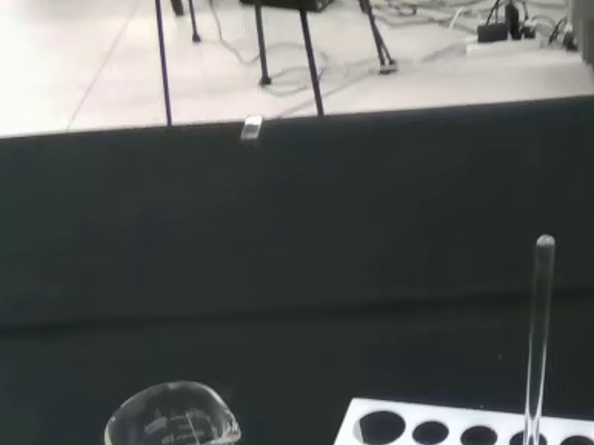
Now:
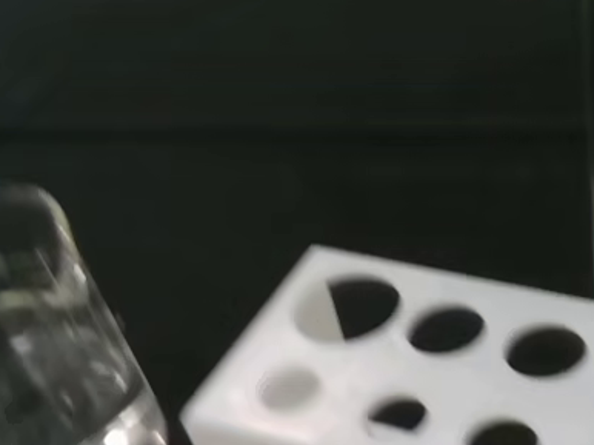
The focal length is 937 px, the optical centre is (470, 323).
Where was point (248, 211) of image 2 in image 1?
[257, 363]
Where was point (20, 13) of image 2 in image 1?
[29, 223]
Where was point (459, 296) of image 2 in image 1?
[433, 416]
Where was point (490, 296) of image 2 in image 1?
[448, 414]
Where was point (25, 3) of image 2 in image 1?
[30, 214]
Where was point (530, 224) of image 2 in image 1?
[435, 355]
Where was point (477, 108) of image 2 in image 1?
[387, 280]
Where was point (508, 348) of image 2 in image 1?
[462, 439]
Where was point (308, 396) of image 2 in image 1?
out of view
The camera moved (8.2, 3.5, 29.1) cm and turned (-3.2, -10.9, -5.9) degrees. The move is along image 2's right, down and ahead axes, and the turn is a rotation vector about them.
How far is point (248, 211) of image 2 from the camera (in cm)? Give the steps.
Match in image 1: (257, 363)
Lens distortion: small
Without the rotation = (257, 363) rotated by (3.2, 10.9, 5.9) degrees = (438, 298)
Disparity in x = 438 − 248 = 190 px
Pixels from centre = 438 − 470 = -32 px
Depth = (focal length × move right − pixels from centre × move ahead) ÷ disparity = (937 × 8.2 − (-32) × 29.1) ÷ 190 = (7683.4 − (-931.2)) ÷ 190 = 8614.6 ÷ 190 = 45.3 cm
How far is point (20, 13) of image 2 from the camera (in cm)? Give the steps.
Match in image 1: (29, 223)
Lens distortion: small
Without the rotation = (29, 223) rotated by (3.2, 10.9, 5.9) degrees = (242, 144)
Disparity in x = 242 − 20 = 222 px
Pixels from centre = 242 − 470 = -228 px
Depth = (focal length × move right − pixels from centre × move ahead) ÷ disparity = (937 × 8.2 − (-228) × 29.1) ÷ 222 = (7683.4 − (-6634.8)) ÷ 222 = 14318.2 ÷ 222 = 64.5 cm
